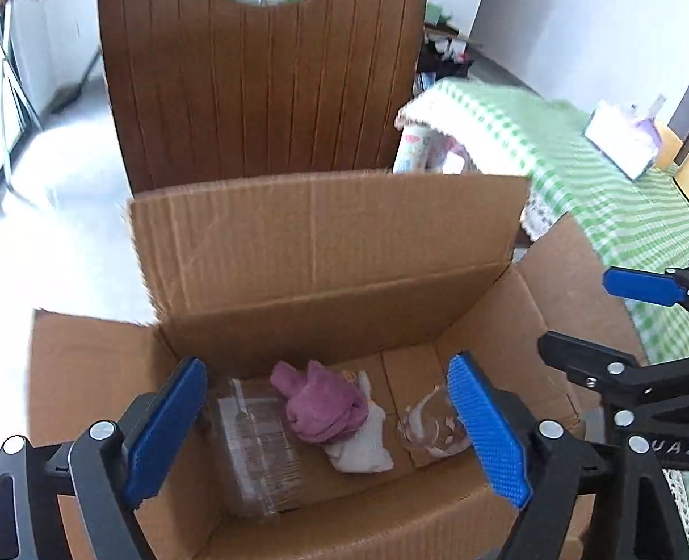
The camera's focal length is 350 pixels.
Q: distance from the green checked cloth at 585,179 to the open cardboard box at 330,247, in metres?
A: Roughly 0.257 metres.
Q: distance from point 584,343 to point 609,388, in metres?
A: Roughly 0.030 metres.
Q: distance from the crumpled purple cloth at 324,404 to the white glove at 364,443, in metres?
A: Roughly 0.082 metres.
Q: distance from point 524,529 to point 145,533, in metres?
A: Roughly 0.181 metres.
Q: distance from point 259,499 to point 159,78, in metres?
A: Roughly 0.408 metres.
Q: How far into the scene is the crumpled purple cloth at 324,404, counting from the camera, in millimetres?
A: It's 279 millimetres away.
